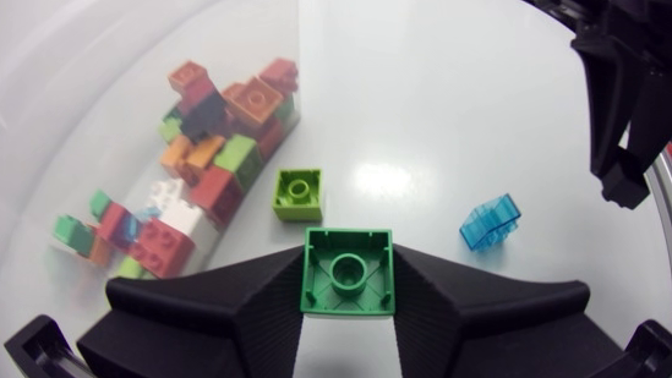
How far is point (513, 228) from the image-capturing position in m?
0.153

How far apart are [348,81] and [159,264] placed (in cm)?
25.3

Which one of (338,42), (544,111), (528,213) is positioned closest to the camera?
(528,213)

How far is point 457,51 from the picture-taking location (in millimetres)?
323

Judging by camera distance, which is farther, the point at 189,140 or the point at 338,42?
the point at 338,42

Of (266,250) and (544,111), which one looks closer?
(266,250)

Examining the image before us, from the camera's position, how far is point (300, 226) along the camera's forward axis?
19.5 cm

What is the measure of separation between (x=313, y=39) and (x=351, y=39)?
0.055m

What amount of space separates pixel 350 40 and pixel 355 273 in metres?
0.344

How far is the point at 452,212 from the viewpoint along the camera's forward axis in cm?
19.1

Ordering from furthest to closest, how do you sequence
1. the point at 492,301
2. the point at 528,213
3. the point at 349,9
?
the point at 349,9 → the point at 528,213 → the point at 492,301

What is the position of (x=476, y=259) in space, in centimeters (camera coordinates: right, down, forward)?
(9.6, 5.0, 16.9)

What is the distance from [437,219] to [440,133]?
8.9cm

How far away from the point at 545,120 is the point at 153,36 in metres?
0.349

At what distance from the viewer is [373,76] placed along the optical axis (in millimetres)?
292

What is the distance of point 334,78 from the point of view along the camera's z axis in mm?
294

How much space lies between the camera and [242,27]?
5.14 inches

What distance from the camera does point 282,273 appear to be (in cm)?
7.1

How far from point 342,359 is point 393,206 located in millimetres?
112

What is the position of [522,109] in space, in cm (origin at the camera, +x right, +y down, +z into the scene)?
(20.9, -8.8, 25.2)

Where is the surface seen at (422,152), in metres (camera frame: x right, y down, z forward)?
(0.073, -0.031, 0.225)

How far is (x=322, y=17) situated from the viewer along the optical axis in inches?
15.99

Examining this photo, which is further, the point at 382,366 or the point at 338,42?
the point at 338,42
